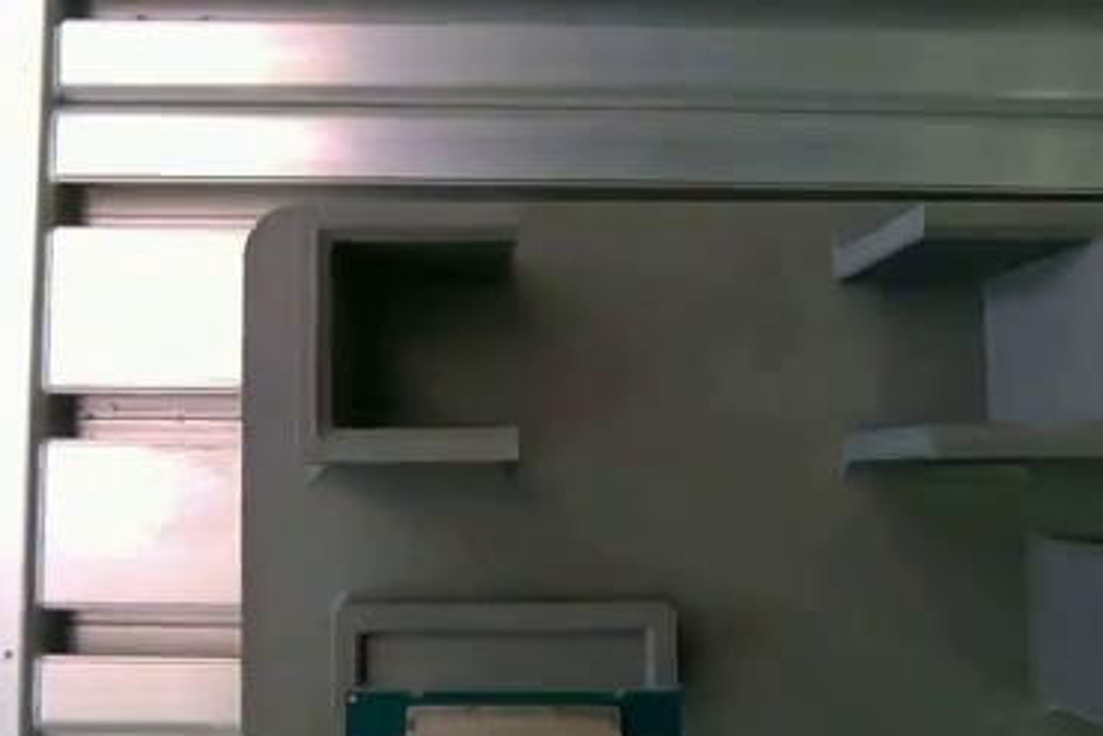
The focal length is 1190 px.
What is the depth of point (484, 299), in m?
0.217
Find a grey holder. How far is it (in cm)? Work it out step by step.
Pixel: (1053, 281)
Edges: (984, 213), (994, 460)
Apparent span = √((994 - 984)² + (460 - 213)²) = 247 px
Actual span ≈ 3.7 cm
Depth = focal length · actual span / apparent span = 1190 · 3.7 / 247 = 17.8 cm
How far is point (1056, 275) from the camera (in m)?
0.191
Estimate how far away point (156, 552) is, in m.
0.220
